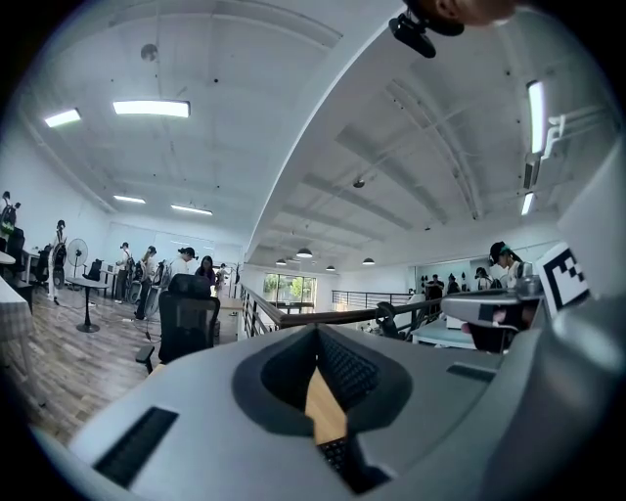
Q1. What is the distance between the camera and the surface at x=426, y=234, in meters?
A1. Somewhere near 4.864m.

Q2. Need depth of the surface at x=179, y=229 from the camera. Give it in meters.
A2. I'd estimate 3.809m.

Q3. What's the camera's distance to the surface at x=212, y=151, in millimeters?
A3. I'd say 2436mm.

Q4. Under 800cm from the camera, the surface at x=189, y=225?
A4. Yes

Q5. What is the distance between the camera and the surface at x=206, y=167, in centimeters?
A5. 286.5cm.

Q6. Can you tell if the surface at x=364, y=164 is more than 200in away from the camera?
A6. No

